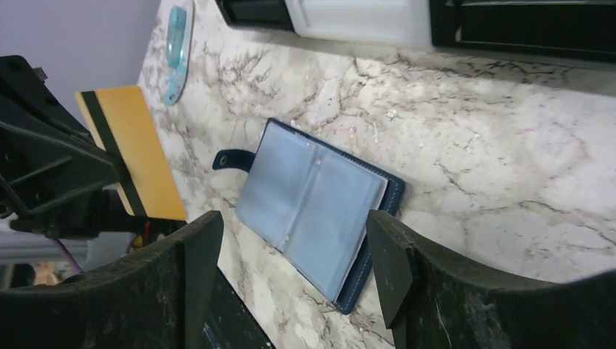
Q: Estimate how far from the lens pixel 219,137 is.
A) 379 mm B) 238 mm
A: A) 379 mm
Q: So how far is pixel 277,294 from pixel 213,231?
A) 522 mm B) 295 mm C) 166 mm D) 94 mm
A: C) 166 mm
Q: Looking at this photo, what's the depth of pixel 37,185?
A) 63 mm B) 116 mm C) 216 mm
A: C) 216 mm
